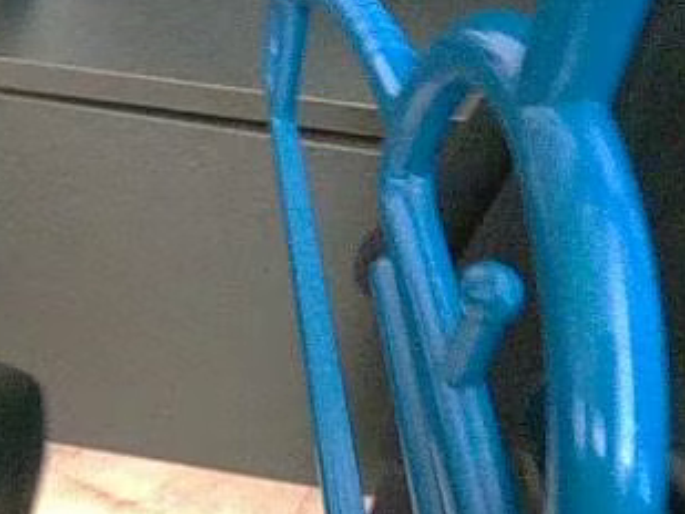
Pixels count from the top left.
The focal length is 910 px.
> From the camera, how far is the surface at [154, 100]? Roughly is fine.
40 centimeters
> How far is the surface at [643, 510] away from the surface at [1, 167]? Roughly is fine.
41 centimeters
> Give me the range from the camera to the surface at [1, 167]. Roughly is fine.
42 centimeters
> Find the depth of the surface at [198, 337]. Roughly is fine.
52 centimeters
